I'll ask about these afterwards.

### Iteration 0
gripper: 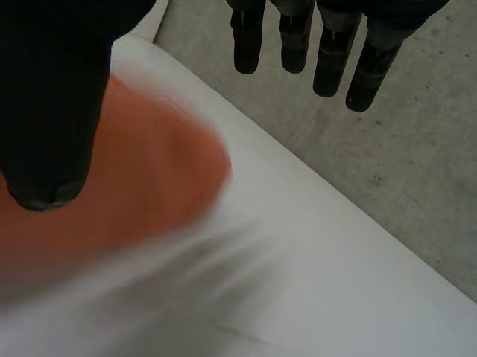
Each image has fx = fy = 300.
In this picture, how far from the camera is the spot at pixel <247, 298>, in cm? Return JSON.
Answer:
{"value_cm": 25.3}
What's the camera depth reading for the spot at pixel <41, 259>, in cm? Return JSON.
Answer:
{"value_cm": 18.7}

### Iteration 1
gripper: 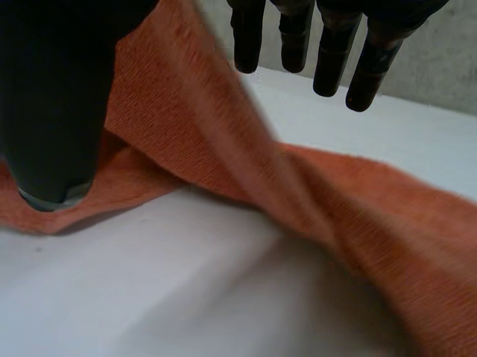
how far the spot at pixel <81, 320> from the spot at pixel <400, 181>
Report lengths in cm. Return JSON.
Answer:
{"value_cm": 30.1}
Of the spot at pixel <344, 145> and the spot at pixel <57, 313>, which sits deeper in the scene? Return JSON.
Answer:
{"value": "spot at pixel <344, 145>"}
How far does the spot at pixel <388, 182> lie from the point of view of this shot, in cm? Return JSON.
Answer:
{"value_cm": 29.9}
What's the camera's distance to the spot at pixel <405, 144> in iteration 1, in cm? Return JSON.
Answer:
{"value_cm": 40.9}
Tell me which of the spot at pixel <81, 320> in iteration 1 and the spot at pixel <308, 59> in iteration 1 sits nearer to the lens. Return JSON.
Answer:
{"value": "spot at pixel <81, 320> in iteration 1"}
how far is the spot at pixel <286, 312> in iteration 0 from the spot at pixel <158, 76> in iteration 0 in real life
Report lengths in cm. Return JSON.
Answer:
{"value_cm": 55.1}
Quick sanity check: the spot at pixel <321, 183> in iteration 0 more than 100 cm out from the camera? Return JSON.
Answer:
{"value": false}
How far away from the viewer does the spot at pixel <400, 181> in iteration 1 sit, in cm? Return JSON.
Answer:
{"value_cm": 30.1}
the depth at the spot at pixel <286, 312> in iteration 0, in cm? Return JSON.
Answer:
{"value_cm": 26.3}
